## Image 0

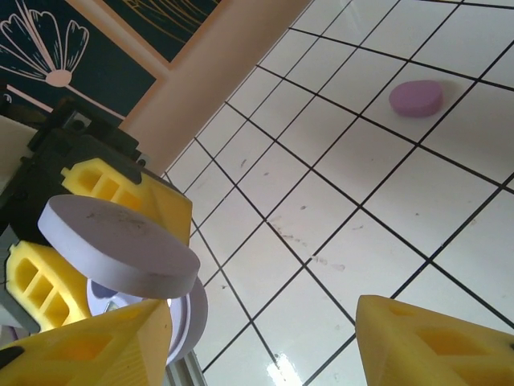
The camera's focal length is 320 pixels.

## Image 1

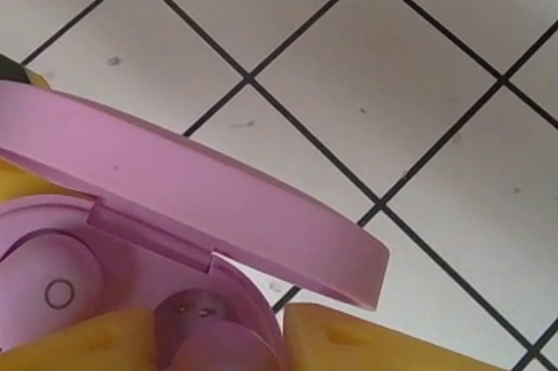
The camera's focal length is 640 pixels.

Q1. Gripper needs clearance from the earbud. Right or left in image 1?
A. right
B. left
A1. A

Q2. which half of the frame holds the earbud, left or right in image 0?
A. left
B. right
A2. B

